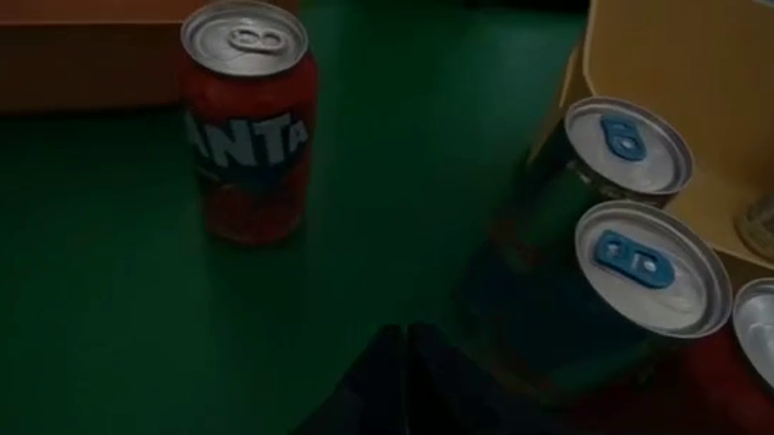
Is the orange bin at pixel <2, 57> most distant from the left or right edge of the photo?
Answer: right
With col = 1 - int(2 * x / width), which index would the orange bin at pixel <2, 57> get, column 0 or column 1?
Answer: column 1
